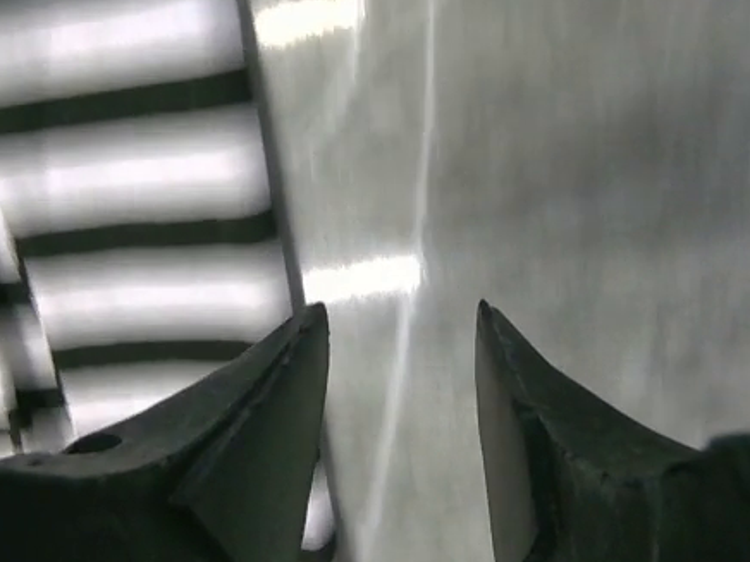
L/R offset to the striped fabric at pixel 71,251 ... 10.2cm to the left.
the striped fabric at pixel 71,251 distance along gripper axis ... 4.6cm.
